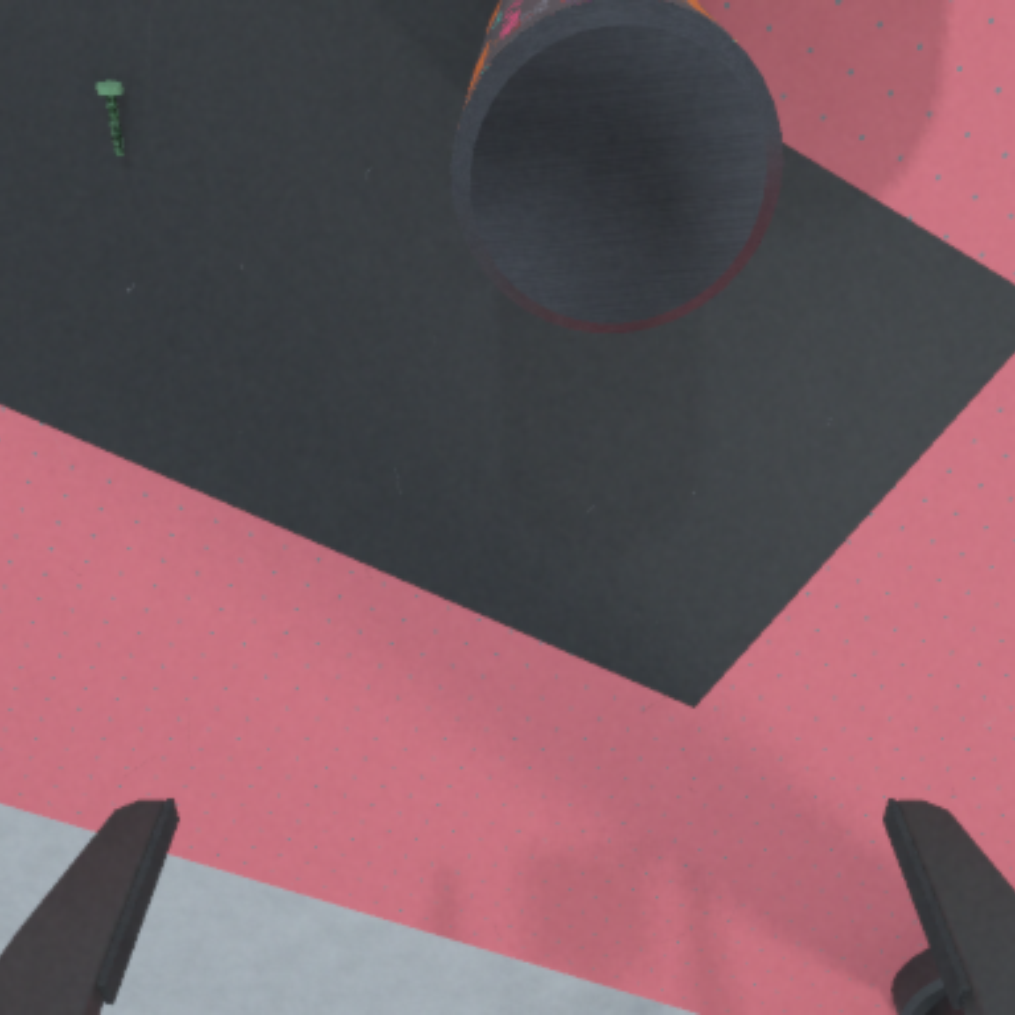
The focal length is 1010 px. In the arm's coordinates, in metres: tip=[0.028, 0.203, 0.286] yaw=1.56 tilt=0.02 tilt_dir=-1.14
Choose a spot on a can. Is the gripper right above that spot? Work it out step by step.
Can: pixel (614, 159)
Where the gripper would land: (537, 229)
Error right in the image ~ 0.015 m
Error up in the image ~ 0.053 m
Image right, in the arm's axes = (cos(yaw), sin(yaw)) = (cos(1.56), sin(1.56)) = (0.011, 1.000)
Image up, in the arm's axes = (-sin(yaw), cos(yaw)) = (-1.000, 0.011)
Move = error right * image right + error up * image up = 0.015 * (0.011, 1.000) + 0.053 * (-1.000, 0.011) = (-0.053, 0.016) m
Goal = tip + move = (0.028, 0.203) + (-0.053, 0.016) = (-0.025, 0.219) m
Distance to move = sqrt((-0.053)**2 + 0.016**2) = 0.055 m
Lined up (within 0.02 m)? 0.055 >= 0.02, so no
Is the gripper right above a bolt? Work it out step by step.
Bolt: pixel (112, 112)
Where the gripper would land: (537, 229)
Error right in the image ~ -0.129 m
Error up in the image ~ 0.038 m
Image right, in the arm's axes = (cos(yaw), sin(yaw)) = (cos(1.56), sin(1.56)) = (0.011, 1.000)
Image up, in the arm's axes = (-sin(yaw), cos(yaw)) = (-1.000, 0.011)
Move = error right * image right + error up * image up = -0.129 * (0.011, 1.000) + 0.038 * (-1.000, 0.011) = (-0.039, -0.129) m
Goal = tip + move = (0.028, 0.203) + (-0.039, -0.129) = (-0.011, 0.074) m
Distance to move = sqrt((-0.039)**2 + (-0.129)**2) = 0.135 m
Lined up (within 0.02 m)? 0.135 >= 0.02, so no
